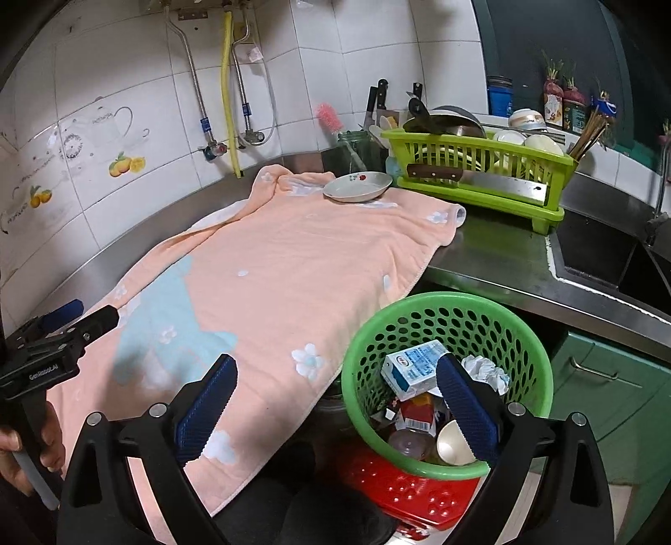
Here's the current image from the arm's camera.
Q: The blue-and-white carton at column 412, row 369 is how far from the camera, in cm?
A: ~34.4 centimetres
Q: need distance the green basket at column 524, row 336 to the steel counter at column 494, row 252
I need it in cm.
A: ~16.5 centimetres
Q: From the camera, how far is the paper cup at column 450, row 440, in cm?
A: ~26.5 centimetres
Q: Quick one: the red packet at column 417, row 413 or the lime dish rack at column 477, row 189, which is farther out from the camera?
A: the lime dish rack
Q: Which has the larger depth value, the steel counter at column 494, row 252 or the yellow hose at column 225, row 84?
A: the yellow hose
Q: Kindly provide the distance between the lime dish rack at column 477, row 189 and the paper cup at column 450, row 440. I need it in cm.
A: ~45.7 centimetres
